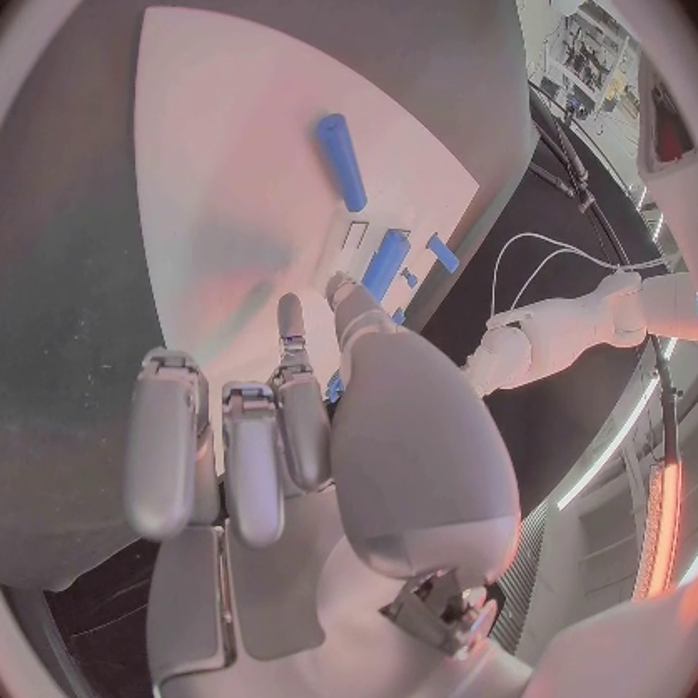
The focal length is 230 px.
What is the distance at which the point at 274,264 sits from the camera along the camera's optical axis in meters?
0.134

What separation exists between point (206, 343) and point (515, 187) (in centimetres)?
76.3

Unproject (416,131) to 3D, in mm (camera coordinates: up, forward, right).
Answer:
(128, 133, 50)

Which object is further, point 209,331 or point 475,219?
point 475,219

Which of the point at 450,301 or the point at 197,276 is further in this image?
the point at 450,301

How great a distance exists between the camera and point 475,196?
30.1cm

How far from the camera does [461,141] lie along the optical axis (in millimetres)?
174

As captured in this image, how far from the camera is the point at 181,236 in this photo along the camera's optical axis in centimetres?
7.9

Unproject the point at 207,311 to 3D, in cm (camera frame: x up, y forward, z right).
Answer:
(1.8, 11.7, -8.3)

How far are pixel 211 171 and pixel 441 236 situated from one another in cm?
30.5

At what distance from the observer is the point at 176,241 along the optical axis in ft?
0.256

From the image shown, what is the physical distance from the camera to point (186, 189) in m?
0.068

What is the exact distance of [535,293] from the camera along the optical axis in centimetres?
55.5

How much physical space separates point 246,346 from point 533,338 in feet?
1.477

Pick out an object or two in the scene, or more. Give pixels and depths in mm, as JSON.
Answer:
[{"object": "peg", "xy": [343, 161], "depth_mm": 99}]

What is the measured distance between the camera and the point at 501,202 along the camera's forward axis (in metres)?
0.464

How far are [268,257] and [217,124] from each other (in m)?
0.070

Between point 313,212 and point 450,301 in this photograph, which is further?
point 450,301
